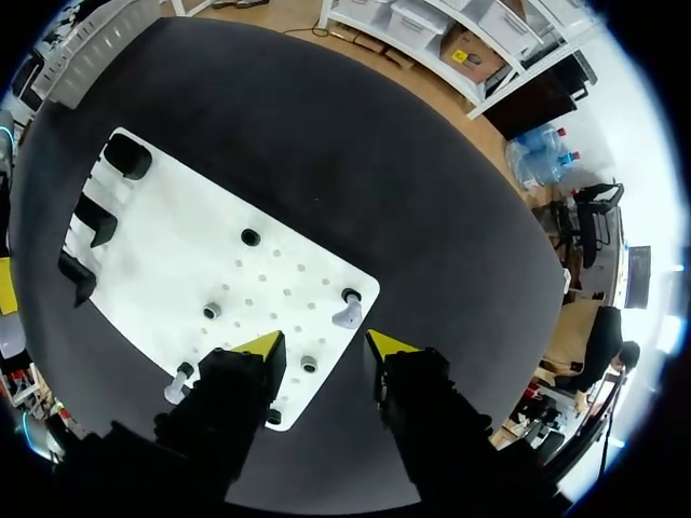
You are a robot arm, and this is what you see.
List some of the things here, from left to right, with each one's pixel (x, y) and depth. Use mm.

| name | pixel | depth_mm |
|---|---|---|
| white perforated board | [189, 269] | 142 |
| gray plastic knob | [351, 317] | 126 |

